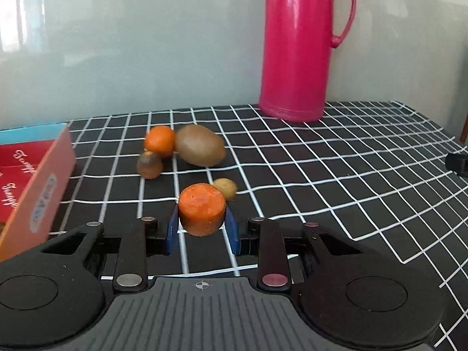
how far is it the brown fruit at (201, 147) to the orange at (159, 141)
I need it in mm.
55 millimetres
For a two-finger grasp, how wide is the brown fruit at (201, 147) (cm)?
6.2 centimetres
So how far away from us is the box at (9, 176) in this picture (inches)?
10.6 inches
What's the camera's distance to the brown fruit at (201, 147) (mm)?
283 millimetres
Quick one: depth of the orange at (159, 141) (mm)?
300 millimetres
